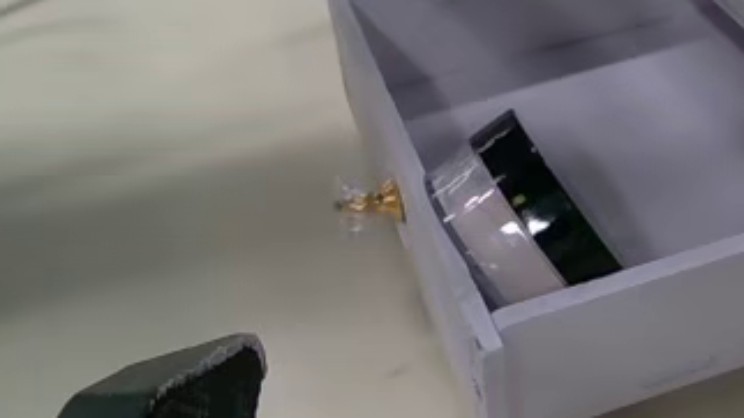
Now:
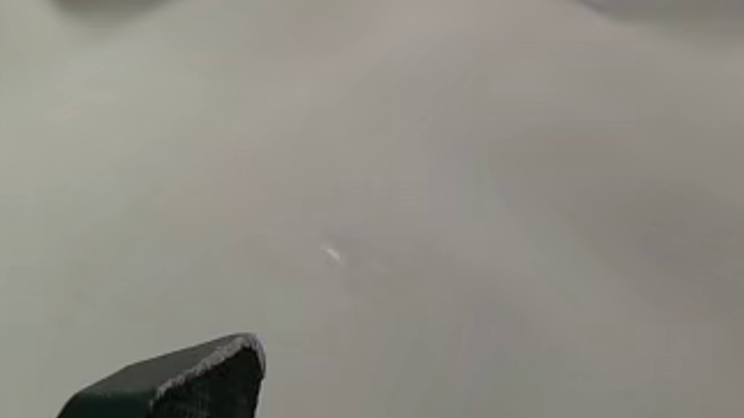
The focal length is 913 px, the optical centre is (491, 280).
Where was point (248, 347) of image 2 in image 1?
on the gripper
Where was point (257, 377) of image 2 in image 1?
on the gripper
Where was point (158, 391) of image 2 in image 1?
on the gripper
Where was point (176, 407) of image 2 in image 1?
on the gripper
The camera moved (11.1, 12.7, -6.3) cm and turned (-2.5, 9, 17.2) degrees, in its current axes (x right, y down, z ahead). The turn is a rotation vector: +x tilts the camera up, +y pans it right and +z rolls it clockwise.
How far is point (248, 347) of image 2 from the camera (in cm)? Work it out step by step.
In image 1: it moves with the camera, so can't triangulate
Depth ≈ 9.8 cm
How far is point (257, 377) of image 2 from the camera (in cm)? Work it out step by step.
In image 1: it moves with the camera, so can't triangulate
Depth ≈ 10.1 cm
